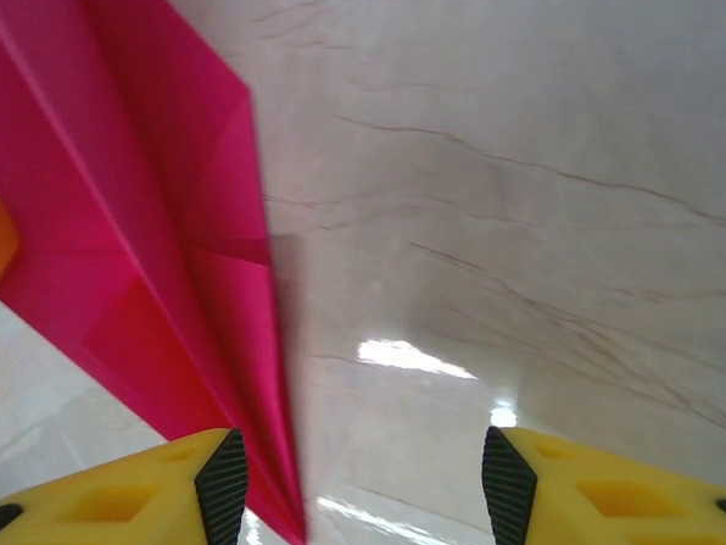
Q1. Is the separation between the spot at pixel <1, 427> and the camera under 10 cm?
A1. no

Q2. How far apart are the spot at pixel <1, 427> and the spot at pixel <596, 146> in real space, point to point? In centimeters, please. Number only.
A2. 31.3

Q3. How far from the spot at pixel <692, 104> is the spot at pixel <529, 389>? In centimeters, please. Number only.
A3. 6.0

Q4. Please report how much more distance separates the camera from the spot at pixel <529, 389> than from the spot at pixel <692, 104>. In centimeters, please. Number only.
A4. 2.5

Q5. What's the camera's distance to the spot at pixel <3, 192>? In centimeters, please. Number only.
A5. 13.5

